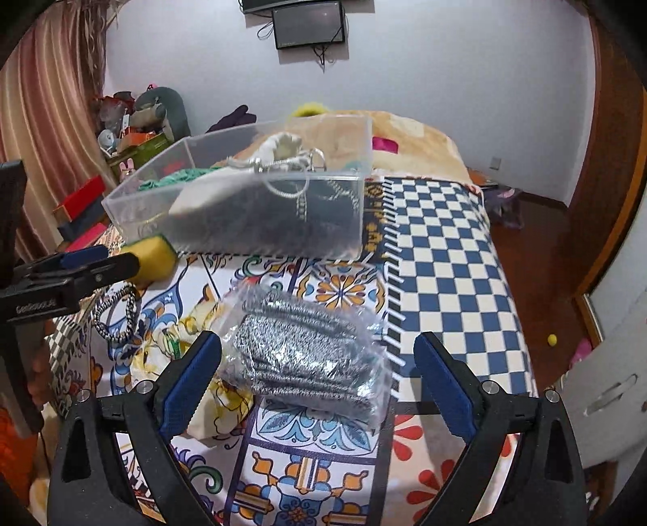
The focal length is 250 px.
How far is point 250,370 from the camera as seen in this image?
11.2 cm

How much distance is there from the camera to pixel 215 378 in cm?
11.7

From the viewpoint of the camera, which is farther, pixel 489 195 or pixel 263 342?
pixel 489 195

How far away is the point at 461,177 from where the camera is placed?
571 mm

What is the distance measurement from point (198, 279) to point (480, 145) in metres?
1.798

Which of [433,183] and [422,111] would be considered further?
[422,111]

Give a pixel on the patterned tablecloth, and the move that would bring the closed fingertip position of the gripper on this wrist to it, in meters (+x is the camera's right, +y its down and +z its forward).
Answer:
(445, 263), offset (0.098, -0.041, 0.046)

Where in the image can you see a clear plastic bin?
[134,210]

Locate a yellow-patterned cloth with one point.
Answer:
(210, 388)

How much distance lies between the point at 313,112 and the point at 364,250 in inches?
58.24

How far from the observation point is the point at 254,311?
13.4 centimetres

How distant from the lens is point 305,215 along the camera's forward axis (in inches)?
6.33

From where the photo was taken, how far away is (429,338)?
100 millimetres

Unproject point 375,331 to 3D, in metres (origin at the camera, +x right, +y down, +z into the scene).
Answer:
(0.036, 0.038, 0.145)

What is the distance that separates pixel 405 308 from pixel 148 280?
0.215 m

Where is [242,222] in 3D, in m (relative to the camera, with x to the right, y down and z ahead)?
(-0.054, -0.034, 0.177)

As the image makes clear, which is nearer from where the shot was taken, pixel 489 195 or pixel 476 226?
pixel 476 226

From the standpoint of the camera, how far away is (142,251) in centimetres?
17.4

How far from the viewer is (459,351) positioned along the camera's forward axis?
0.417 ft

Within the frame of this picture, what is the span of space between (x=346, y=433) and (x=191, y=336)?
0.104 metres
